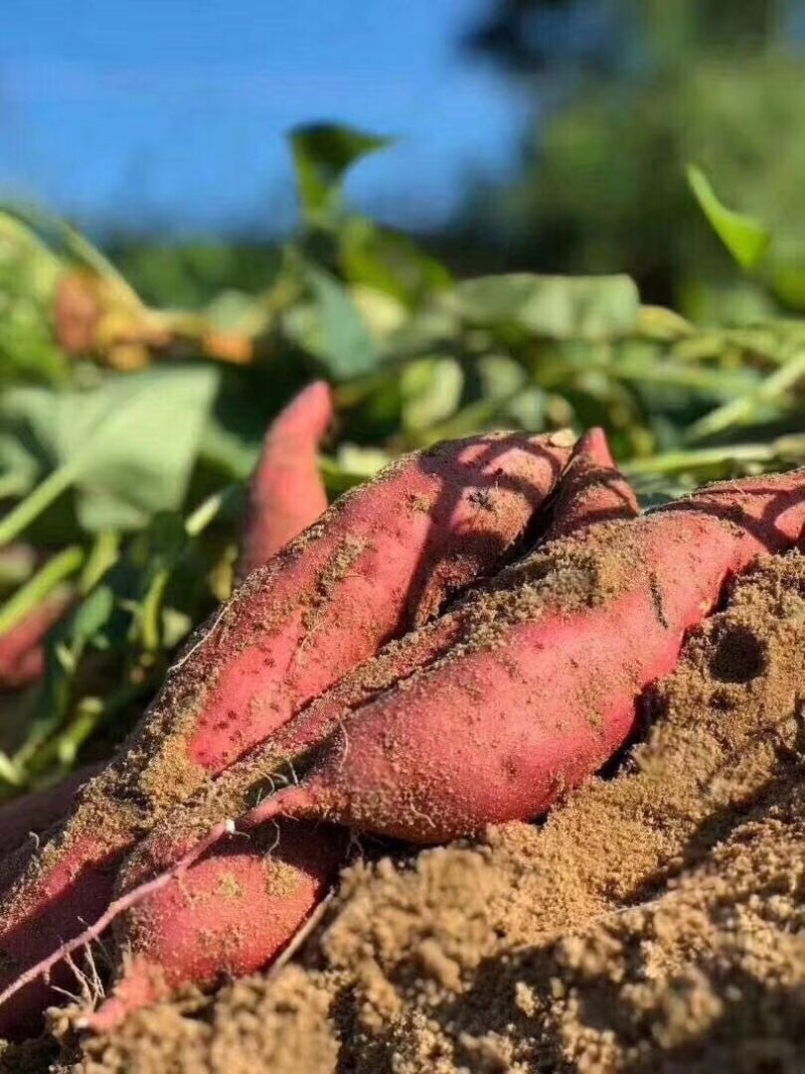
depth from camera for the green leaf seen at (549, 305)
917 mm

